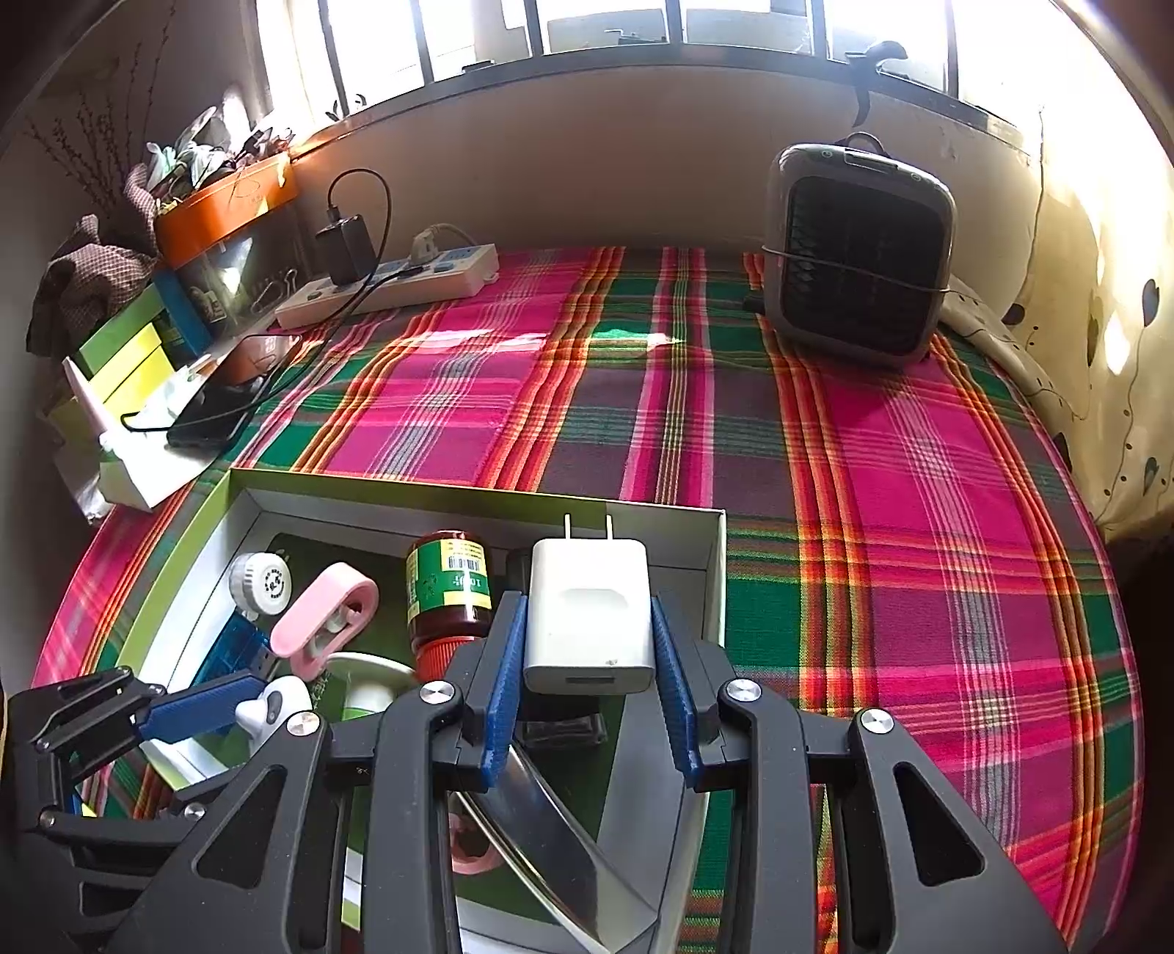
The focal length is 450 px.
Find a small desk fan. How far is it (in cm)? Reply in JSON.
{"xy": [855, 249], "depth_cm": 18.9}
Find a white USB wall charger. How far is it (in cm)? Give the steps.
Location: (591, 613)
Edge pixels: (528, 603), (650, 610)
Size in pixels = sqrt((650 - 528)^2 + (610 - 603)^2) = 122 px
Real size ≈ 3.1 cm
Distance from the camera = focal length * real size / size in pixels = 450 * 3.1 / 122 = 11.4 cm
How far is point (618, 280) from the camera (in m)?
0.340
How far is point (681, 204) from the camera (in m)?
0.369
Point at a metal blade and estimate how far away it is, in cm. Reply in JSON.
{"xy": [558, 829], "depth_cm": 9.0}
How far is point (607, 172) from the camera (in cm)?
36.6
